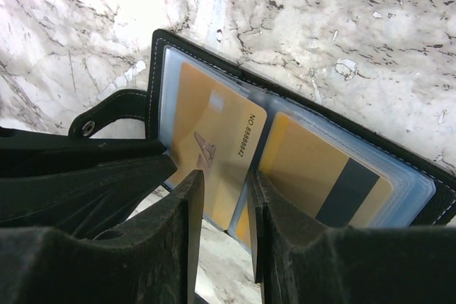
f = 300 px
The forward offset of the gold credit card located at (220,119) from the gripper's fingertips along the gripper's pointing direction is two centimetres.
